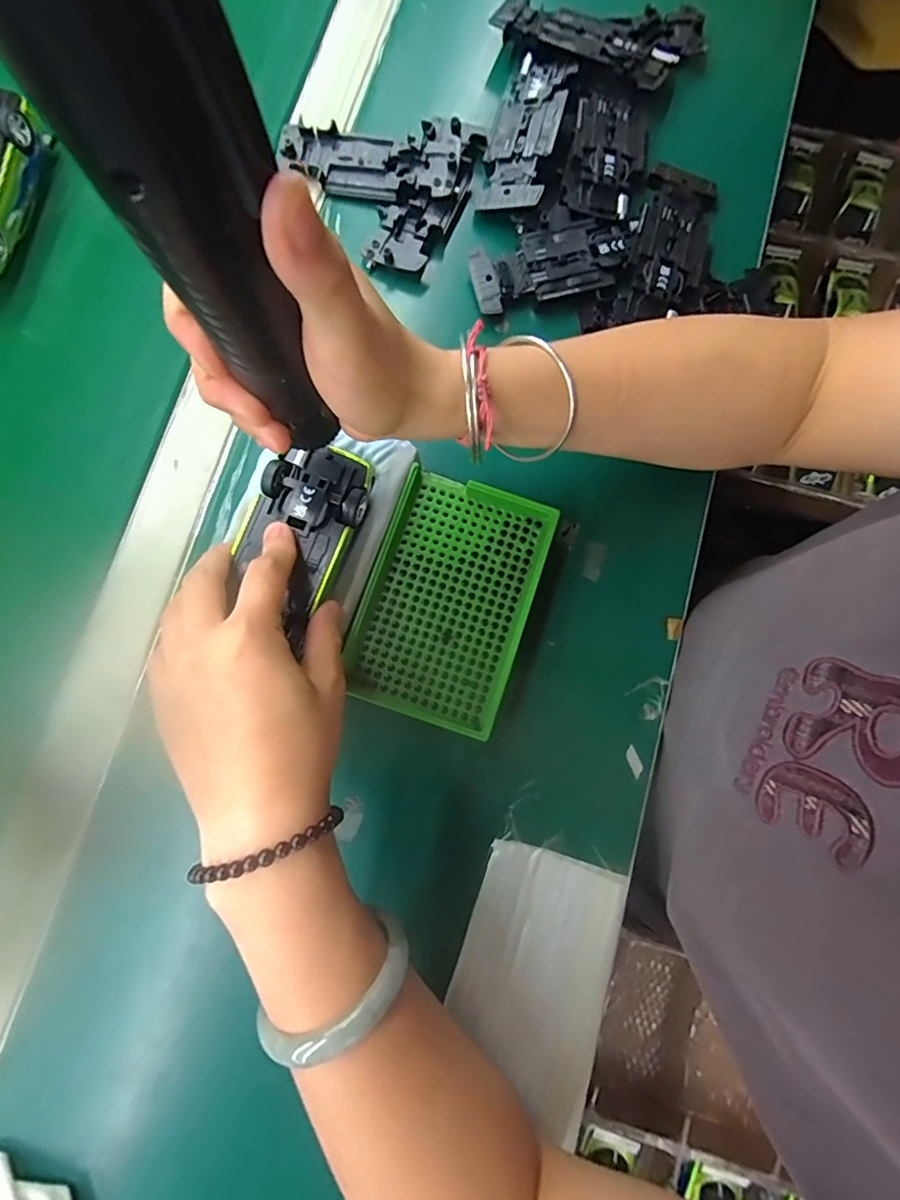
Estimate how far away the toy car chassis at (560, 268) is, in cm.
35.0
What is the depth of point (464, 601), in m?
0.30
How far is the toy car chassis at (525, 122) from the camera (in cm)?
35.8
